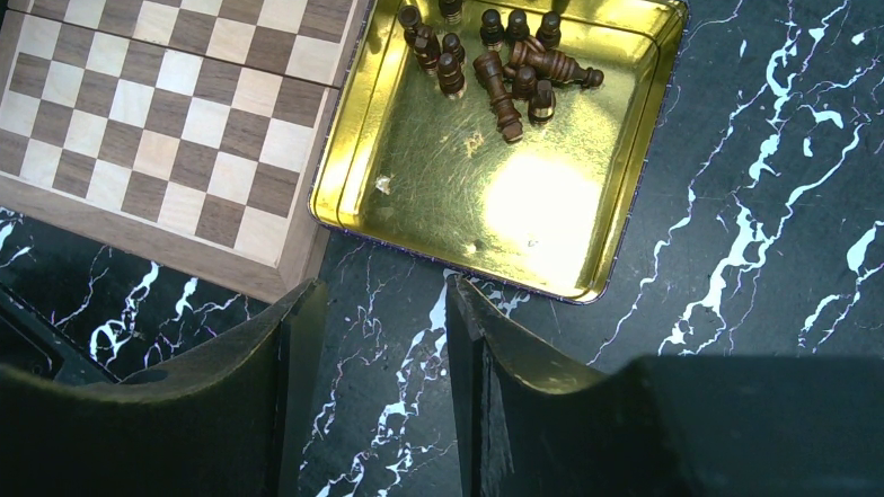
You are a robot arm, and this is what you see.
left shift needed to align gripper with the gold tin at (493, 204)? nope
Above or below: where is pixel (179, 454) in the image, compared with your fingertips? below
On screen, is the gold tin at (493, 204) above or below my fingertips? above
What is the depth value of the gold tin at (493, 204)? 31.0 cm
